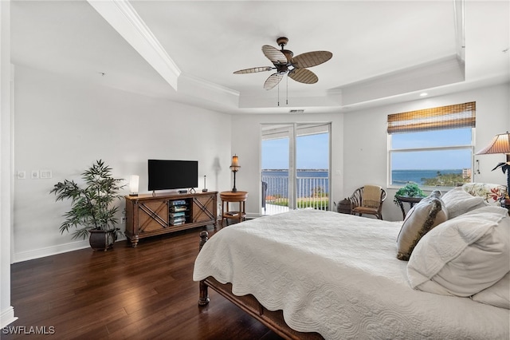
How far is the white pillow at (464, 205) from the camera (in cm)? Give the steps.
Edges: (448, 218), (487, 203)
Actual size: about 29.7 cm
Size in pixels = sqrt((487 - 448)^2 + (218 - 203)^2) = 42 px
Focal length: about 220 px
Depth = focal length * actual size / size in pixels = 220 * 29.7 / 42 = 155.6 cm
